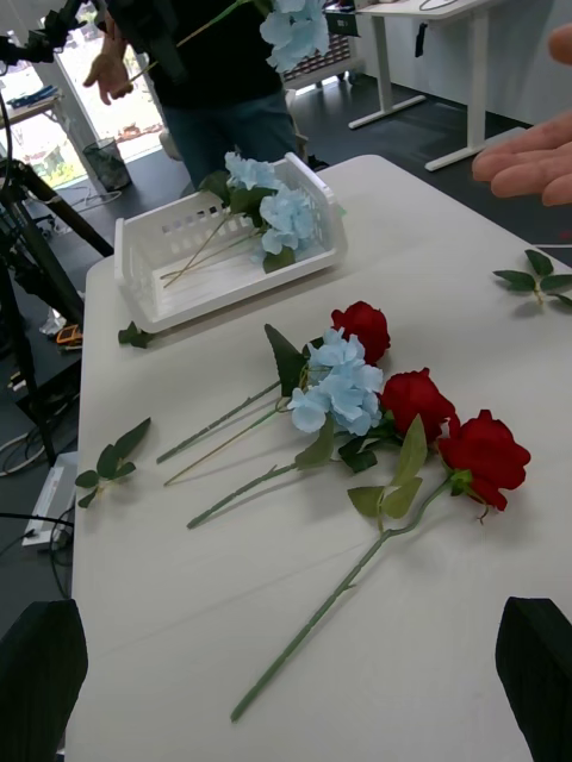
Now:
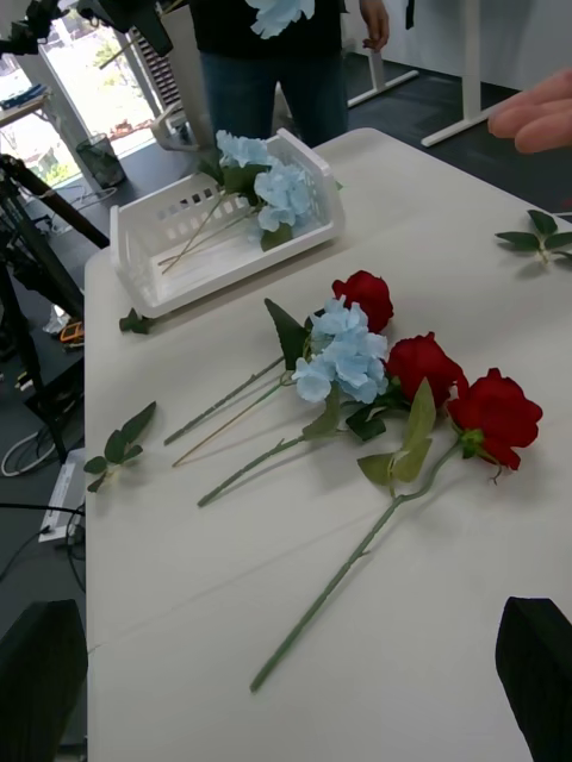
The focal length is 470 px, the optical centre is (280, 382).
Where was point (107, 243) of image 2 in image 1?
[111, 253]
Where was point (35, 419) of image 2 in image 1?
[25, 420]
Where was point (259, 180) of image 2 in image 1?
[264, 203]
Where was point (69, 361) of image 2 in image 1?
[64, 363]
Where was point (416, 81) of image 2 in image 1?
[423, 106]
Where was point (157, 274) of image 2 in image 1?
[159, 288]
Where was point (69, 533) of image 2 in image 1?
[54, 539]
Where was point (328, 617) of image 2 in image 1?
[311, 649]
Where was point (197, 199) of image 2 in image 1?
[202, 215]
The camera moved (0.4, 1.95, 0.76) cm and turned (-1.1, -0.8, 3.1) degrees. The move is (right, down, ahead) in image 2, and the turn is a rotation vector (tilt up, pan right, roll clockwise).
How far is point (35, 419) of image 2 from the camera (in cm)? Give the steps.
Match in image 1: (25, 420)
Lens distortion: small
With the camera's turn undone = (25, 420) rotated by (1.1, 0.8, -3.1) degrees = (36, 424)
Parallax in y = 424 - 419 = 5 px, too small to triangulate
Estimated depth ≈ 198.4 cm
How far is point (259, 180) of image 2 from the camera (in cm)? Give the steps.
Match in image 1: (264, 203)
Lens distortion: small
With the camera's turn undone = (264, 203) rotated by (1.1, 0.8, -3.1) degrees = (261, 194)
Parallax in y = 194 - 180 = 14 px
Pixels from centre = 194 - 382 = -188 px
Depth = (focal length × move down - pixels from centre × move ahead) / parallax = (470 × 1.95 - (-188) × 0.76) / 14 = (916.5 - (-142.88)) / 14 = 1059.38 / 14 = 75.7 cm
